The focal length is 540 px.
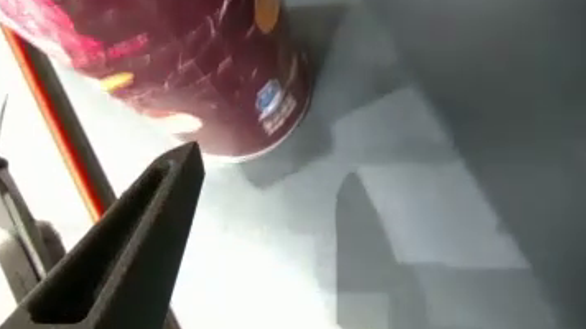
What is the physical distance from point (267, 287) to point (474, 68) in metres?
0.134

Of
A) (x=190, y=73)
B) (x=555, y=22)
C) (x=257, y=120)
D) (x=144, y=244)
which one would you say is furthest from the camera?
(x=555, y=22)

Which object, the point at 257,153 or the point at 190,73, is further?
the point at 257,153

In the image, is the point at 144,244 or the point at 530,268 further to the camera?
the point at 530,268

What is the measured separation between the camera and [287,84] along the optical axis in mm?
205

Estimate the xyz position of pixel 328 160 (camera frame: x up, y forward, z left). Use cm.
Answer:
(0.2, 23.9, -1.6)

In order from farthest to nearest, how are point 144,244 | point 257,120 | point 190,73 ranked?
point 257,120
point 190,73
point 144,244

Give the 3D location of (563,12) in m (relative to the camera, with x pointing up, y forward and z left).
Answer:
(0.072, 0.238, -0.126)

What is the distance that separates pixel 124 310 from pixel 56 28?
2.45 inches

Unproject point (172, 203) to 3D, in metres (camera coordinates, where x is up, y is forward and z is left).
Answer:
(-0.008, 0.109, 0.023)

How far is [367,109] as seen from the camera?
241 mm

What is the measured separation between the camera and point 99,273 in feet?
0.302

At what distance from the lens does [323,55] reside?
24.9 centimetres

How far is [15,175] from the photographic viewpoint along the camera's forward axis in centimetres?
25.1

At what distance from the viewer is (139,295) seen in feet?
0.305

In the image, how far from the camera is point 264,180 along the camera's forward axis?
0.793 feet

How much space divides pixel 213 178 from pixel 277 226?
0.036m

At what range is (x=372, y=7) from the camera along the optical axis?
25.1 cm

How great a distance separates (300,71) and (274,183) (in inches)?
2.04

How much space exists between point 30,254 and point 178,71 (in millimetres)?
136

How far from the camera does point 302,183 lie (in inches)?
9.40

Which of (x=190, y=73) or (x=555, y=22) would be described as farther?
(x=555, y=22)

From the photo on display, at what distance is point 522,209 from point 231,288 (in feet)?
0.426
